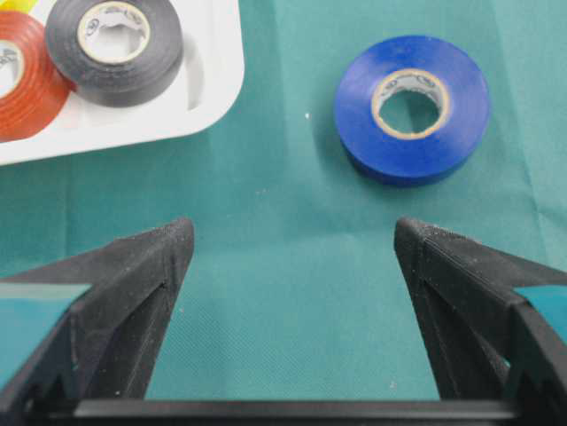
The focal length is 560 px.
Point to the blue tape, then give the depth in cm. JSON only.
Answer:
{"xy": [411, 106], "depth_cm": 29.4}

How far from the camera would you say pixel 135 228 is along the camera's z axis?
0.987 feet

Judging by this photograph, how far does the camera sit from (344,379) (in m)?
0.265

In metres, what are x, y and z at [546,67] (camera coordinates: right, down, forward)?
(0.139, -0.073, 0.287)

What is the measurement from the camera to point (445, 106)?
272 millimetres

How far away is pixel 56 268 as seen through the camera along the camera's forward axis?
0.383 feet

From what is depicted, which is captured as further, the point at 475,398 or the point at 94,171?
the point at 94,171

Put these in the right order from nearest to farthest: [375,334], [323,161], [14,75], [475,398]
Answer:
[475,398], [375,334], [323,161], [14,75]

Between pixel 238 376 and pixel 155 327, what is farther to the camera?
pixel 238 376

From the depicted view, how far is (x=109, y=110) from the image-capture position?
0.319 metres

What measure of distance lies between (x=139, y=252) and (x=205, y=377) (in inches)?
6.46

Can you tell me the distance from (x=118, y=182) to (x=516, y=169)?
0.679 feet

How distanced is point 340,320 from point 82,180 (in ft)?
0.525

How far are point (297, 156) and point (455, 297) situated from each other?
7.44 inches

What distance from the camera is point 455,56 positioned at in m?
0.277

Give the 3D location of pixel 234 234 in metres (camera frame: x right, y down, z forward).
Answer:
(-0.021, 0.013, 0.291)

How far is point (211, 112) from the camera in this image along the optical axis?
0.267 metres

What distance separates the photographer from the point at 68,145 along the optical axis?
273 mm
